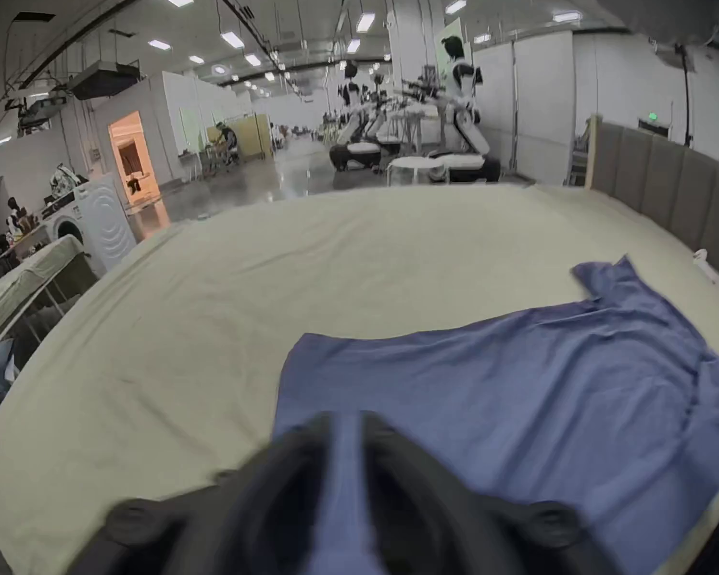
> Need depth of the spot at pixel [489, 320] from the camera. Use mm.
324 mm
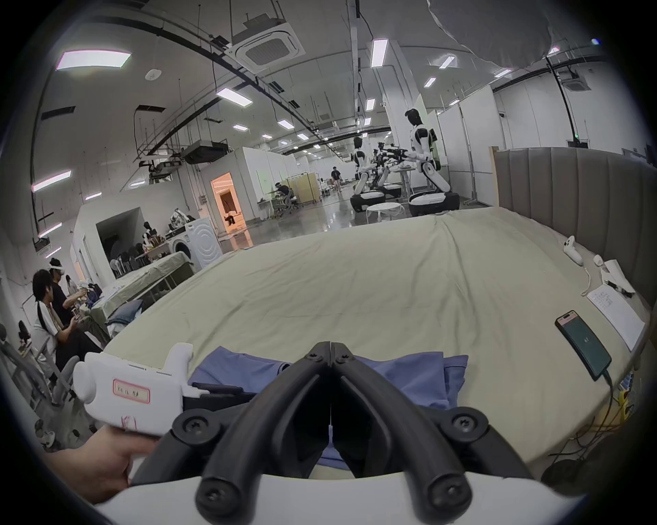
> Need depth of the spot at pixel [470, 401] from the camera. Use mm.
166 mm
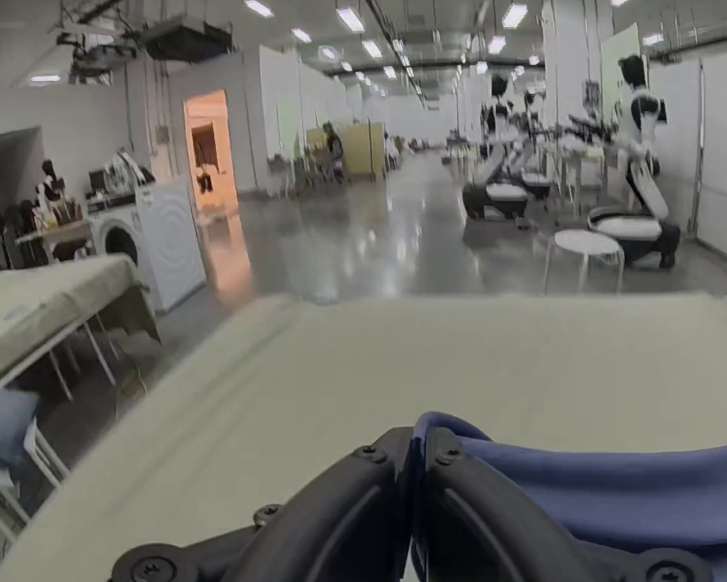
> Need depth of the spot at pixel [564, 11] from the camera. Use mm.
3933 mm
